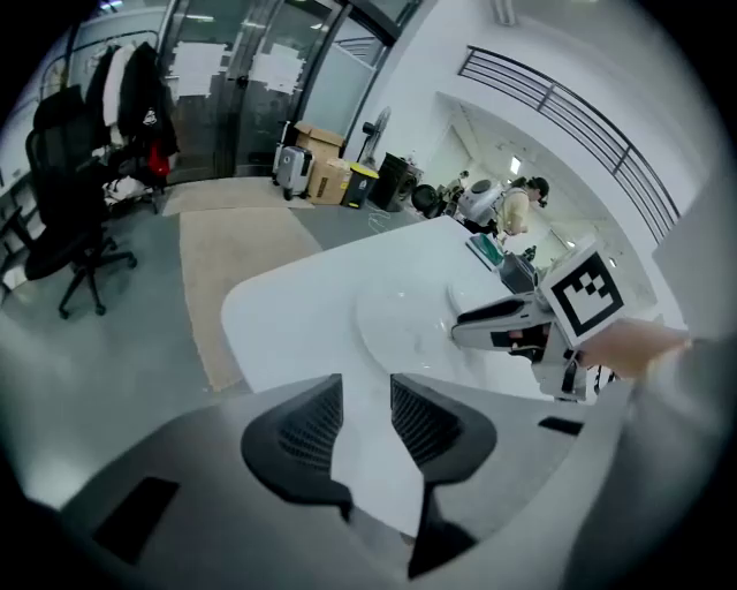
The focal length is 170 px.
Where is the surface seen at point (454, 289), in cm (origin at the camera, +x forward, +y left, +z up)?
(35.4, -19.1, 0.6)

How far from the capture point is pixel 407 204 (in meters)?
3.477

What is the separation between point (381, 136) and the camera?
2280 millimetres

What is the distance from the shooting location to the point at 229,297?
0.150 metres

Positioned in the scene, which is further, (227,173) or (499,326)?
(227,173)

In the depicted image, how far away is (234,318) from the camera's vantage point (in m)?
0.141

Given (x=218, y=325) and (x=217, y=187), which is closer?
(x=218, y=325)

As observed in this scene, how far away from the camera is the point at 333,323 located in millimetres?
184

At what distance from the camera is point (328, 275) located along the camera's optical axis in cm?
22.0

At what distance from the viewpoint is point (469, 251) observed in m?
0.623

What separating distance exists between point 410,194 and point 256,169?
2.578 metres

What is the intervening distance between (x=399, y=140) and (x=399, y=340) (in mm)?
3748

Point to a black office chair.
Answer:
(70, 218)

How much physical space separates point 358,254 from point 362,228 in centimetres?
191.2

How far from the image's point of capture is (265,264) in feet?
3.650

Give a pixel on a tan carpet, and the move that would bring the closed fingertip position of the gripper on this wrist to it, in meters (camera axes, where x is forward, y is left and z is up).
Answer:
[236,271], offset (0.867, 0.855, 0.192)

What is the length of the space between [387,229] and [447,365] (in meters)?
2.388

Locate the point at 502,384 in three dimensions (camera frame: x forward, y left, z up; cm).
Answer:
(23.5, -23.6, -15.9)

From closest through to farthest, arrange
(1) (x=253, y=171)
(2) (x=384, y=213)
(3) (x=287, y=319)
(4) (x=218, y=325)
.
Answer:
1. (3) (x=287, y=319)
2. (4) (x=218, y=325)
3. (1) (x=253, y=171)
4. (2) (x=384, y=213)
